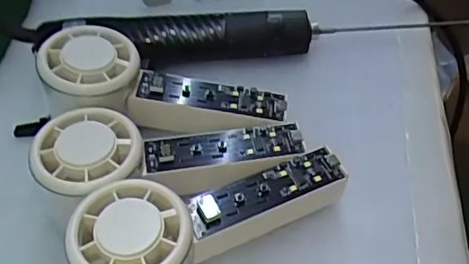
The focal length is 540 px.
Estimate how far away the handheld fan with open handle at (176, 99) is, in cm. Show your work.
Edges: (36, 68), (286, 98)
Physical span ≈ 15.6 cm
Span in pixels = √((286 - 36)² + (98 - 68)²) = 252 px
Depth = focal length × physical span / span in pixels = 540 × 15.6 / 252 = 33.4 cm
